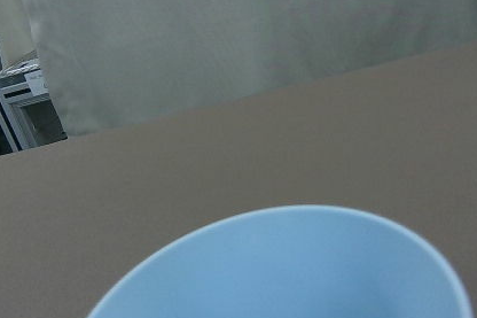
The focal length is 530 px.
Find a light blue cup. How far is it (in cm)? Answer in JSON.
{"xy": [247, 310], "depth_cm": 17.0}
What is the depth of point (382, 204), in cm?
26.9
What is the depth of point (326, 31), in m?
1.03
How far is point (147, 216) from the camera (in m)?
0.33
